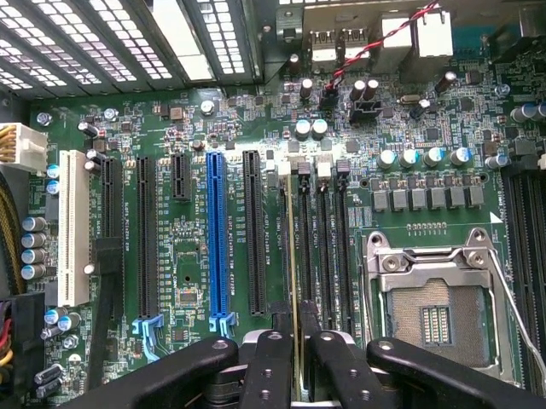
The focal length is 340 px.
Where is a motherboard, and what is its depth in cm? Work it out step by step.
Location: (187, 273)
Edges: (46, 237), (505, 218)
Size in the image = √((505 - 46)² + (237 - 218)²) = 459 px
Real size ≈ 26.5 cm
Distance = focal length × real size / size in the image = 340 × 26.5 / 459 = 19.6 cm
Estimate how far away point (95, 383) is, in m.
0.184
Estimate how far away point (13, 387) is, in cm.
16.8
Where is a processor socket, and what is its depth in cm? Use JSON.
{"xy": [436, 314], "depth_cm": 18.1}
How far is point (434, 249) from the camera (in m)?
0.181
